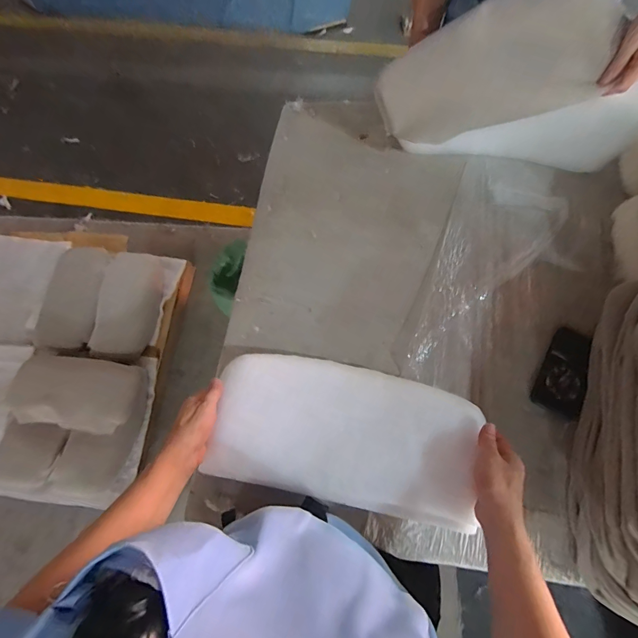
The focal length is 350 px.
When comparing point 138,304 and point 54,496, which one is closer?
point 54,496

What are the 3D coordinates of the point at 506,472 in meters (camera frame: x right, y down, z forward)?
(0.256, 0.210, 0.475)

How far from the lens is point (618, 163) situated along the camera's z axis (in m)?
0.752

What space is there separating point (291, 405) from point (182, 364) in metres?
1.091

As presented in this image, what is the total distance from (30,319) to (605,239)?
190.9cm

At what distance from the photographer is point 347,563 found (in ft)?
1.133

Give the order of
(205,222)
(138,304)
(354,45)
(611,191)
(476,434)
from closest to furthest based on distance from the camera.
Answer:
1. (476,434)
2. (611,191)
3. (138,304)
4. (205,222)
5. (354,45)

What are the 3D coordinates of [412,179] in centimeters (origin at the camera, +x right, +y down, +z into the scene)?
(22.2, -33.0, 82.3)

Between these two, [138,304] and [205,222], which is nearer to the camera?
[138,304]

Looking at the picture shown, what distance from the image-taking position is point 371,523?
57.9cm

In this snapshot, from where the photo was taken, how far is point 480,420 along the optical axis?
55.4 cm

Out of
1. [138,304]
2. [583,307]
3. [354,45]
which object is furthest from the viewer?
[354,45]

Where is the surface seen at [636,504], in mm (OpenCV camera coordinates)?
(417, 244, 457)

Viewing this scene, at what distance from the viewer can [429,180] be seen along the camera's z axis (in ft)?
2.677

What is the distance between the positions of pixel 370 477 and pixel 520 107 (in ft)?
2.401

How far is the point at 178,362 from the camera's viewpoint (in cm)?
152.1

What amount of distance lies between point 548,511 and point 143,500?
2.053 feet

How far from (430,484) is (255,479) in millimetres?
275

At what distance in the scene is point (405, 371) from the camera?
0.657 metres

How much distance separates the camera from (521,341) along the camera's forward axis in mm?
669

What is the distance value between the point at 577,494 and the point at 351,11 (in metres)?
2.675

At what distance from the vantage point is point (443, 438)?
1.801 ft
